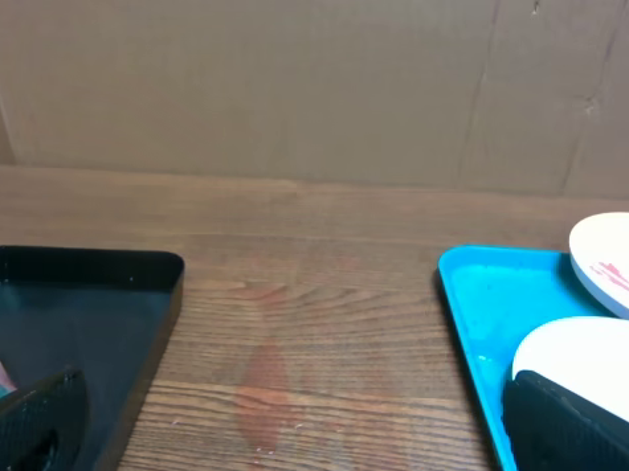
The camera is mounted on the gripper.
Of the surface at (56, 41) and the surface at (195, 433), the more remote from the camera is the surface at (56, 41).
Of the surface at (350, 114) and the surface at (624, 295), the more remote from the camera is the surface at (350, 114).
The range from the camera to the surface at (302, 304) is 37.9 cm.
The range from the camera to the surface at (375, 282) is 41.3 cm.
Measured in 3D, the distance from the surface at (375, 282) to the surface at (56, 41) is 52.5 cm.
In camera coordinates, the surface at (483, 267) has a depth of 43.5 cm.
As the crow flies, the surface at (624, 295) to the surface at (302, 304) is 28.4 cm.
